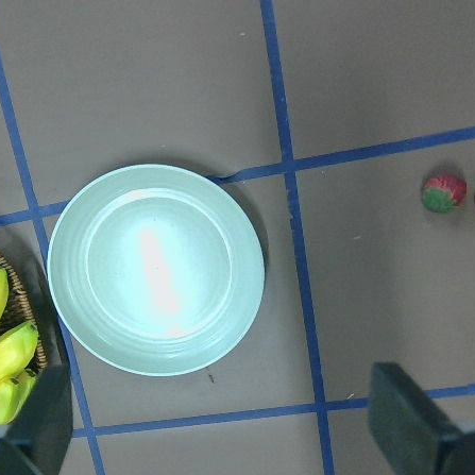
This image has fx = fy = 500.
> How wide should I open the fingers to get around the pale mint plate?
19.6 cm
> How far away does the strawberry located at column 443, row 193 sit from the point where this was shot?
39.8 cm
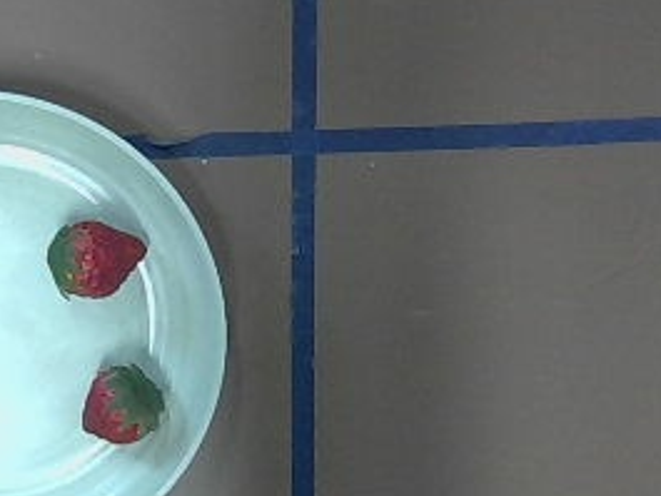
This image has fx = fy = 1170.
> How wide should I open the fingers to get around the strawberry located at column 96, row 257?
3.2 cm
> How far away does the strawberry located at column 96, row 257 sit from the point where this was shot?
45.1 cm
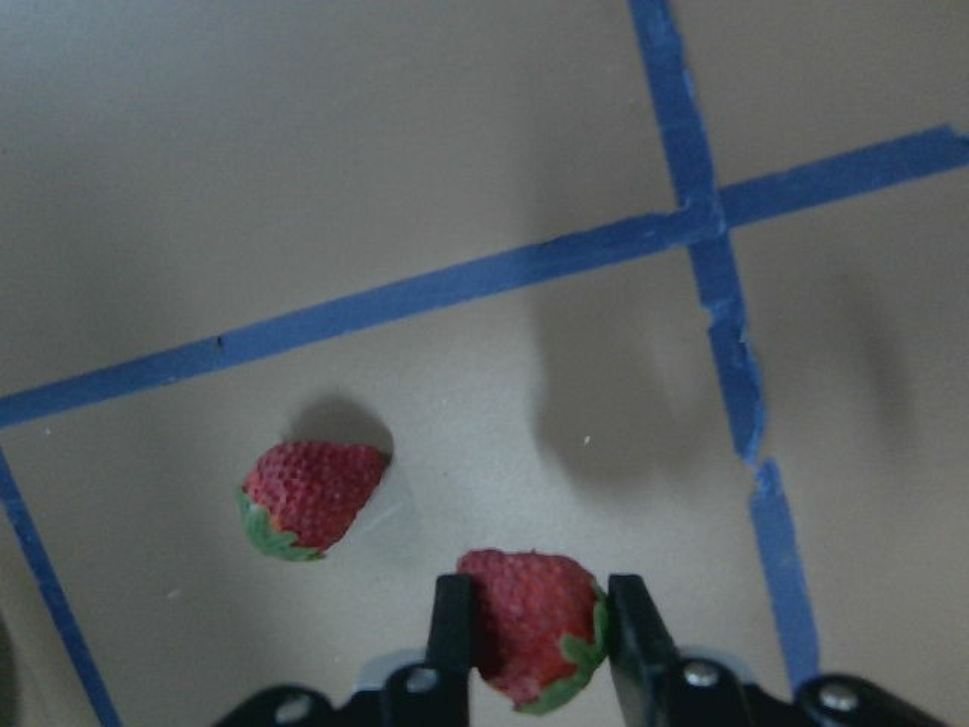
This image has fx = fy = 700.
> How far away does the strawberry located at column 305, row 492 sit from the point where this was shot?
18.1 cm
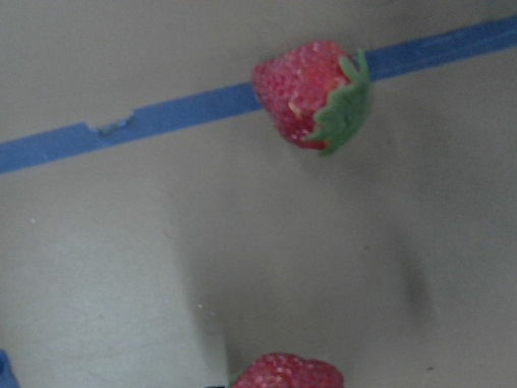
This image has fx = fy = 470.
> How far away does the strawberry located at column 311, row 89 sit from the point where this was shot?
13.2 cm
